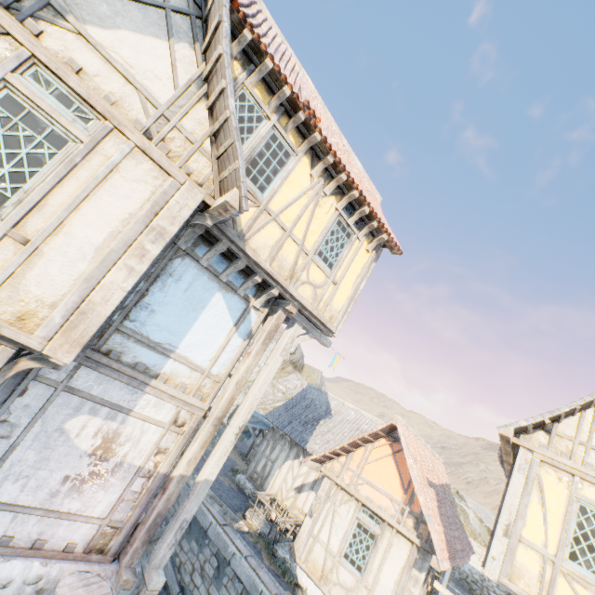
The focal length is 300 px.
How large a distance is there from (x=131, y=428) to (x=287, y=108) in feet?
22.6

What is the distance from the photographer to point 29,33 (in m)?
3.61

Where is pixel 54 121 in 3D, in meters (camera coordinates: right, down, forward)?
(-2.99, -2.16, 3.65)

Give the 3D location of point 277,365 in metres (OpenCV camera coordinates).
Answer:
(-0.48, 1.63, 7.11)

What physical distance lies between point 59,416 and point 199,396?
88.6 inches

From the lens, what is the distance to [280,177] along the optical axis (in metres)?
6.18

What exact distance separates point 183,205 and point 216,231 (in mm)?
1068

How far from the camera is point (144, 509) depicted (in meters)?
5.70

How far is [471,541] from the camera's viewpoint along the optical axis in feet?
76.0

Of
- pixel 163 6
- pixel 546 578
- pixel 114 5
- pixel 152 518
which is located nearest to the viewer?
pixel 114 5

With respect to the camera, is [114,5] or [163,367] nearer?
[114,5]

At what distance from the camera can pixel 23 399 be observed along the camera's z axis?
4484mm

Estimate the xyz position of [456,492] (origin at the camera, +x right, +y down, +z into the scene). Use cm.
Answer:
(1722, 2103, 3212)

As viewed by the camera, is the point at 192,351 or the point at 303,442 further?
the point at 303,442

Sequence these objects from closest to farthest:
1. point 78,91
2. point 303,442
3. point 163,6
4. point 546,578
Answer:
point 78,91, point 163,6, point 546,578, point 303,442

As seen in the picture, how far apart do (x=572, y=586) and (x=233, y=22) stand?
41.7 feet

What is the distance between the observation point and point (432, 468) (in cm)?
1282

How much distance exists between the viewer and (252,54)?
550 cm

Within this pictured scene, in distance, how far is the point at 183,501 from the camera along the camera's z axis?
6.21m

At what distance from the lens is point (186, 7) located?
4.62 metres

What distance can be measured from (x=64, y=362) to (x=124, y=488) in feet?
10.3

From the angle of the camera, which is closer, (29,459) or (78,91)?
(78,91)

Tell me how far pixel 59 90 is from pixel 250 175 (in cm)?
293
